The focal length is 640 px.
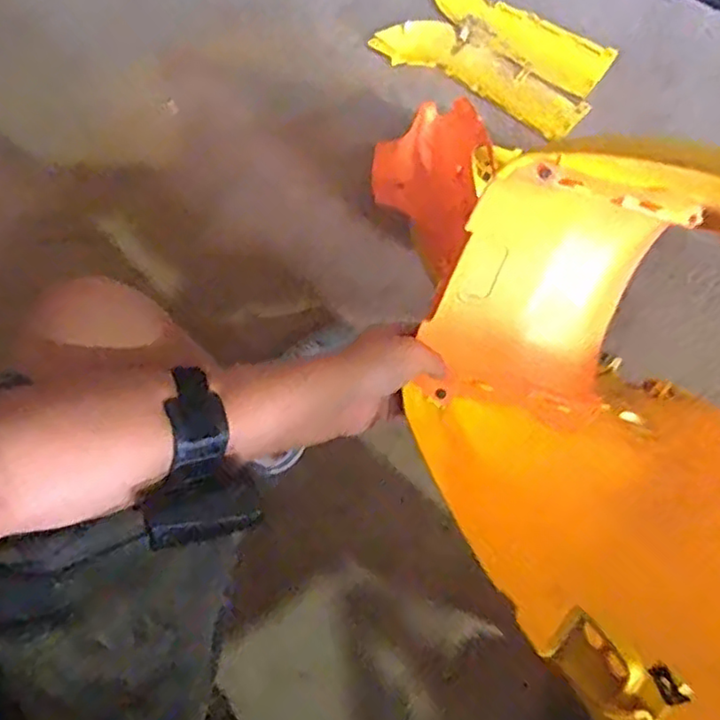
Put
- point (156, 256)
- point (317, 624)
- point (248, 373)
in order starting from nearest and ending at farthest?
1. point (248, 373)
2. point (317, 624)
3. point (156, 256)

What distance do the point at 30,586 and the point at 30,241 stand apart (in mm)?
873

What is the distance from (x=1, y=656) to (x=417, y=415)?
0.310m

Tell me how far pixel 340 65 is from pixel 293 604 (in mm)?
926

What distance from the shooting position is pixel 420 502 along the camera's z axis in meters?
0.915

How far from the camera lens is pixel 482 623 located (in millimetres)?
850

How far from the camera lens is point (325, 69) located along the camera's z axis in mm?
1167

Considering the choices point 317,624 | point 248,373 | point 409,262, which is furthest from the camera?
point 409,262

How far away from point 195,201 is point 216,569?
0.807 m

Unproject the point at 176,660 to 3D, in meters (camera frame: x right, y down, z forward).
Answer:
(-0.128, 0.207, 0.459)

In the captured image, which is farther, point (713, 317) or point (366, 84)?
point (366, 84)

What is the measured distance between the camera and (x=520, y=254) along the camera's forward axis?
0.577 meters

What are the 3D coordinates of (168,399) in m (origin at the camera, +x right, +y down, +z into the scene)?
(-0.122, 0.024, 0.407)

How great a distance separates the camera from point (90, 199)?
1.137 m

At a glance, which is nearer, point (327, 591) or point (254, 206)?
point (327, 591)

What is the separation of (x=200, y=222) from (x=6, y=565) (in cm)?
84.4

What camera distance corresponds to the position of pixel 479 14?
117.7cm

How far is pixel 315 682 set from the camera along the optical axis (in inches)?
33.65

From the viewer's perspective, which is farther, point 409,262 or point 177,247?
point 177,247

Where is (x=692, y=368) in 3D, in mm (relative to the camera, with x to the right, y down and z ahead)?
(528, 10, 1041)

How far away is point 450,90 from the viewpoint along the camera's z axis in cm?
112.1

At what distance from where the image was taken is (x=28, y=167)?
1158mm

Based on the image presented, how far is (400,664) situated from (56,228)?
89.7cm
